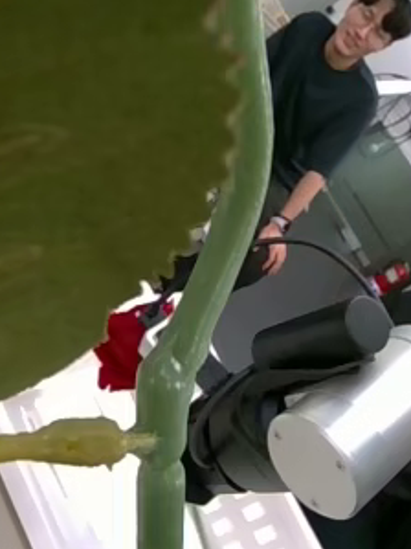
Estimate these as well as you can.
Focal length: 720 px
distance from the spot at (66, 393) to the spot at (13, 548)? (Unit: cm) 17.5
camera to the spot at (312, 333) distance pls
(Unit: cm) 46.3
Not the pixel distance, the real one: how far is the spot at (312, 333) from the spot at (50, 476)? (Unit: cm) 28.7
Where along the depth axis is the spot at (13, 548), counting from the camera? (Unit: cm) 57.1
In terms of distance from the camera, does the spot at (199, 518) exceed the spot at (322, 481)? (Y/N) Y.
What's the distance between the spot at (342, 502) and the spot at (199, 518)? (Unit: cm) 40.4
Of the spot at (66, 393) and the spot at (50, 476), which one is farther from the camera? spot at (66, 393)
